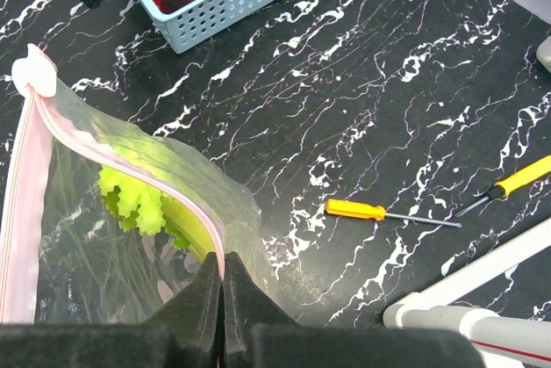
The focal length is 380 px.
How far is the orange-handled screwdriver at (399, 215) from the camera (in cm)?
46.0
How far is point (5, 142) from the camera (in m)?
0.504
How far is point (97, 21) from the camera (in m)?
0.542
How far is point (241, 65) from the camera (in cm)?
51.6
